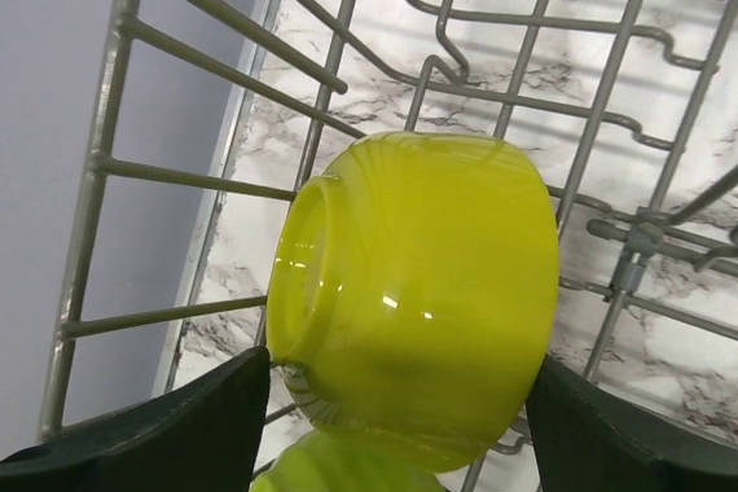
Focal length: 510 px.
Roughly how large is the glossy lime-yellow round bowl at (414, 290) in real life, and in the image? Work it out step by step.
Physical size: about 9.0 cm
Opposite edges: (374, 450), (453, 134)
Size in the image = sqrt((453 - 374)^2 + (450 - 134)^2) = 326 px
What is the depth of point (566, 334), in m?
0.237
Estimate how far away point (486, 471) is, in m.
0.253
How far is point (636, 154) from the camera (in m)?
0.223
